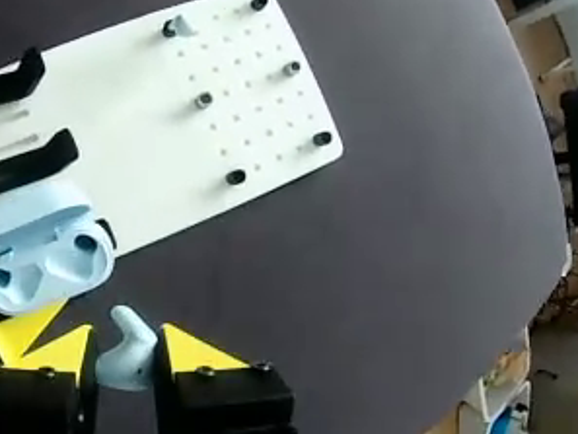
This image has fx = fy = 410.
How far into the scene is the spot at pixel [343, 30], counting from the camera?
354 millimetres

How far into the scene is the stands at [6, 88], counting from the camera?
212 millimetres

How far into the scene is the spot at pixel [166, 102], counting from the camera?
278 millimetres

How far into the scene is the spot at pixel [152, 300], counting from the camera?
284 millimetres

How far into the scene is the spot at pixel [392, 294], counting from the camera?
378 millimetres

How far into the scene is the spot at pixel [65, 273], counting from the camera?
127 millimetres

